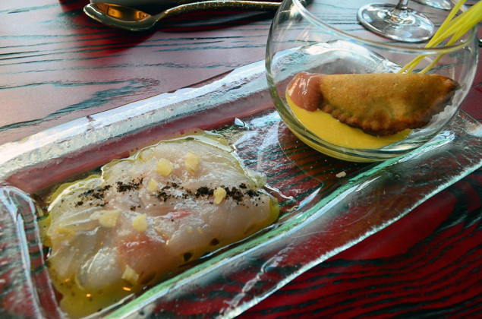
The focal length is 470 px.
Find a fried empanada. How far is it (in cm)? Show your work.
Position in the image: (379, 98)
Edge pixels: (290, 95), (446, 101)
Apparent size = √((446 - 290)² + (101 - 95)²) = 156 px
Real size ≈ 8.0 cm
Distance from the camera = focal length · real size / apparent size = 470 · 8.0 / 156 = 24.1 cm
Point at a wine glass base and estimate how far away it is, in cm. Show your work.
Position in the image: (395, 23)
Edge pixels: (357, 14), (433, 32)
Apparent size = √((433 - 357)² + (32 - 14)²) = 78 px
Real size ≈ 6.8 cm
Distance from the camera = focal length · real size / apparent size = 470 · 6.8 / 78 = 41.0 cm
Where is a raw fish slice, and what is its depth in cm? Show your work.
Position in the image: (150, 219)
Edge pixels: (50, 267), (253, 172)
Apparent size = √((253 - 50)² + (267 - 172)²) = 224 px
Real size ≈ 10.3 cm
Distance from the camera = focal length · real size / apparent size = 470 · 10.3 / 224 = 21.6 cm
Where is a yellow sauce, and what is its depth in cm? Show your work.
Position in the image: (341, 129)
Edge pixels: (289, 106), (403, 138)
Apparent size = √((403 - 289)² + (138 - 106)²) = 118 px
Real size ≈ 6.3 cm
Distance from the camera = focal length · real size / apparent size = 470 · 6.3 / 118 = 25.1 cm
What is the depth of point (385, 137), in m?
0.245
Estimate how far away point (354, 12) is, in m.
0.408
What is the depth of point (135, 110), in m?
0.267
